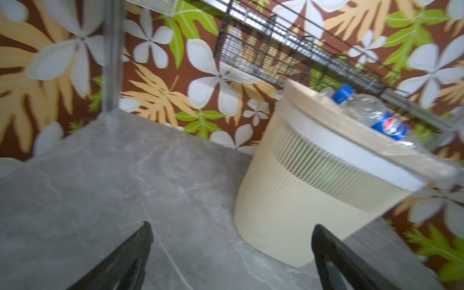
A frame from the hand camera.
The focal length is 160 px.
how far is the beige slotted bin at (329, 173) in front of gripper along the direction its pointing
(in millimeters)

124 mm

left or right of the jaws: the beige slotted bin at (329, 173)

right

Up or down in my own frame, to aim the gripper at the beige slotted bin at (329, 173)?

down

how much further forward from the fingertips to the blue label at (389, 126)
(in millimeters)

176 mm

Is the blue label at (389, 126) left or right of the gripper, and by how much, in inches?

right by 9.9 in

